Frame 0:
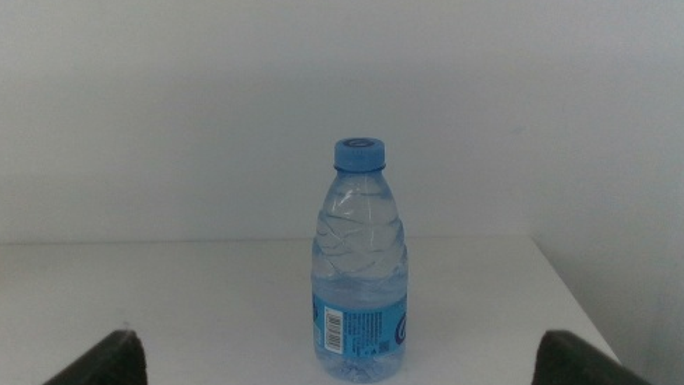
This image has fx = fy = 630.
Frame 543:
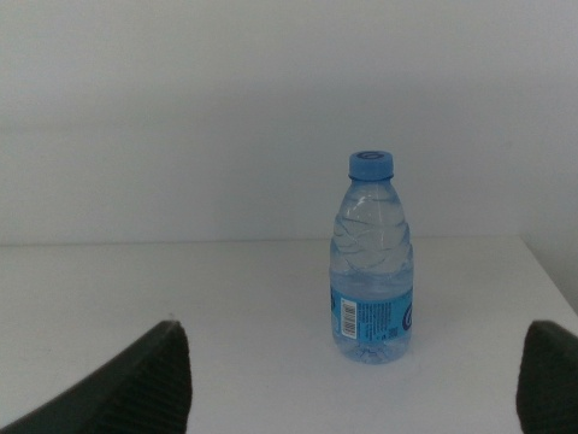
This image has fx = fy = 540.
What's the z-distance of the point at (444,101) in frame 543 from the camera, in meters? 0.567 m
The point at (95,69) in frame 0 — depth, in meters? 0.571 m
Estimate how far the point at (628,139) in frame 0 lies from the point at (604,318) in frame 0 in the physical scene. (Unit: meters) 0.195 m
